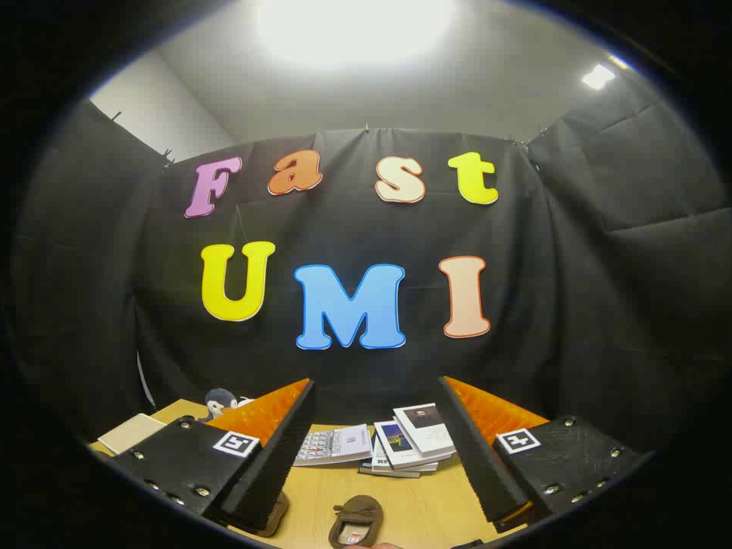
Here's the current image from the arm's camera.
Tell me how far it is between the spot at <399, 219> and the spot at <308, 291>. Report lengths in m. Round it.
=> roughly 0.41 metres
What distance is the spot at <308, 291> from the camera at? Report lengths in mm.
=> About 795 millimetres.
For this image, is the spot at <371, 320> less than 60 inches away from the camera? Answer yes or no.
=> Yes.
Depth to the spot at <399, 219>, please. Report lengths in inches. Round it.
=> About 33 inches.
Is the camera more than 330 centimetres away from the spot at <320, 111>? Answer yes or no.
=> No.
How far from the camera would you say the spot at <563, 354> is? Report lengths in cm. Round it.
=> The spot at <563, 354> sits about 61 centimetres away.
